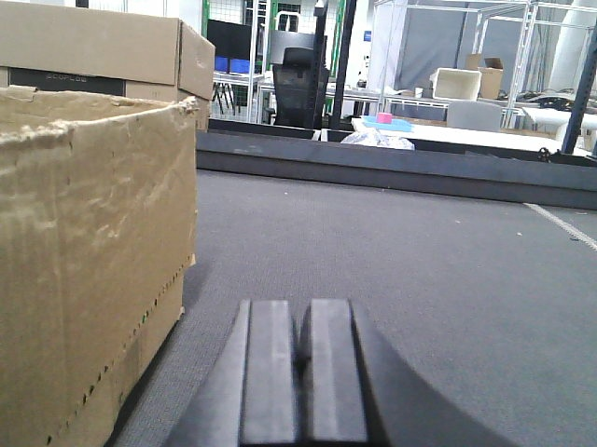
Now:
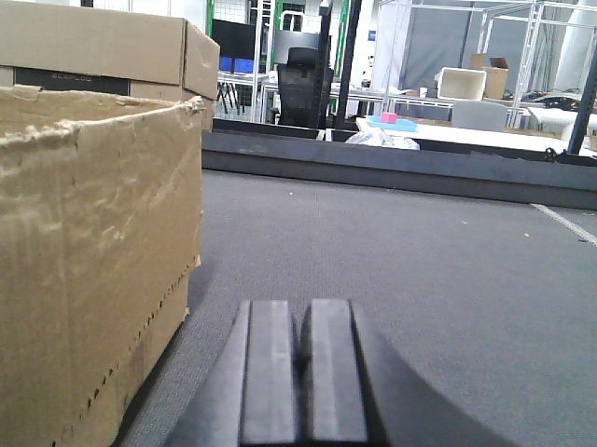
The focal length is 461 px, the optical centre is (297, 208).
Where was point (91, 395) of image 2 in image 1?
[87, 391]
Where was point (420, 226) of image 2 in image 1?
[414, 226]
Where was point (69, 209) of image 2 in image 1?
[64, 207]
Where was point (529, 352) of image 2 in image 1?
[520, 349]
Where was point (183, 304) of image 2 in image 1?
[178, 302]
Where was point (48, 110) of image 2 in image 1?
[42, 110]
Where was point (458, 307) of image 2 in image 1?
[451, 305]
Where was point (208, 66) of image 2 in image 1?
[203, 66]
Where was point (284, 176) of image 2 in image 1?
[280, 176]
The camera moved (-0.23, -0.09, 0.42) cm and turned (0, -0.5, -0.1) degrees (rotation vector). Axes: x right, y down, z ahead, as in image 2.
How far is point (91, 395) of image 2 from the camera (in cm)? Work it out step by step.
In image 1: (87, 391)
Lens distortion: small
Without the rotation = (87, 391) rotated by (0, 0.5, 0.1) degrees = (92, 390)
Shift in y = 390 - 395 = -5 px, too small to triangulate
Estimated depth: about 24.7 cm
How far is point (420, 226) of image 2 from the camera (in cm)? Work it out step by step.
In image 1: (414, 226)
Lens distortion: small
Without the rotation = (414, 226) rotated by (0, 0.5, 0.1) degrees = (418, 226)
Shift in x = 418 - 420 = -2 px, too small to triangulate
Estimated depth: about 75.0 cm
